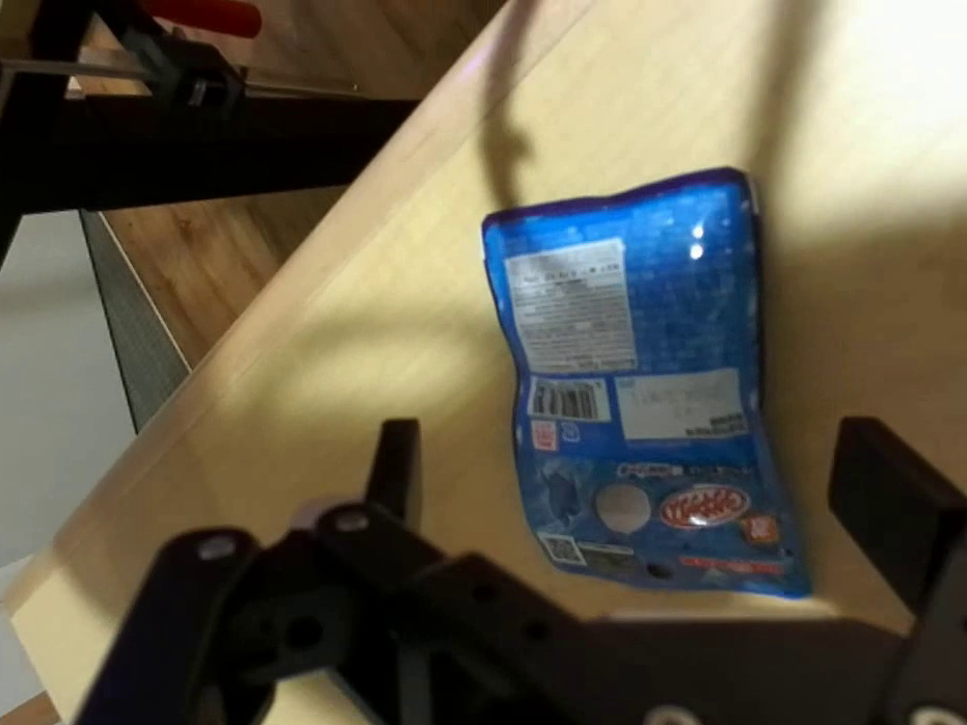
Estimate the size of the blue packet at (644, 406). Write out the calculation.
Actual size ≈ 11.7 cm
Edge pixels: (614, 196), (671, 589)
Size in pixels = sqrt((671 - 614)^2 + (589 - 196)^2) = 397 px
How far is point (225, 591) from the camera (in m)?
0.098
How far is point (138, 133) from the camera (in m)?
0.586
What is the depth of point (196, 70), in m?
0.391
